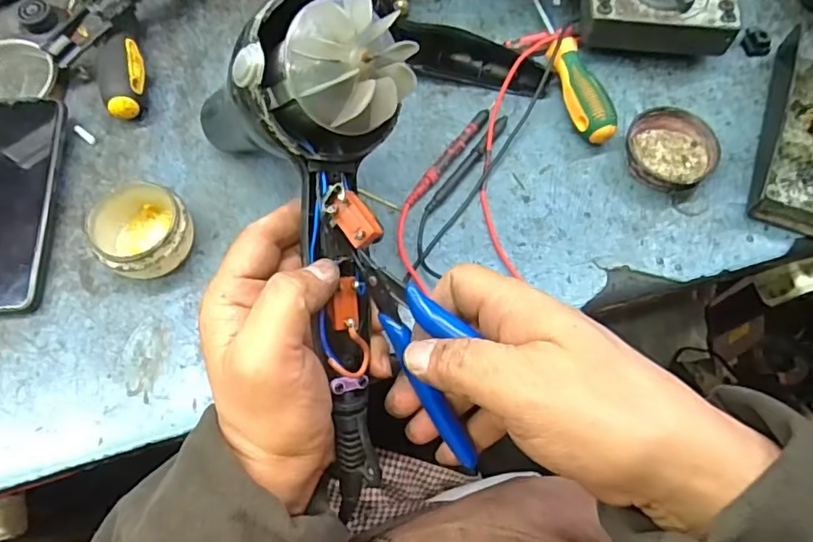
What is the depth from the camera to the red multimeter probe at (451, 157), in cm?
41.5
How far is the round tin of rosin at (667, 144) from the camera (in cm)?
40.6
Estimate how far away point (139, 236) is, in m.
0.363
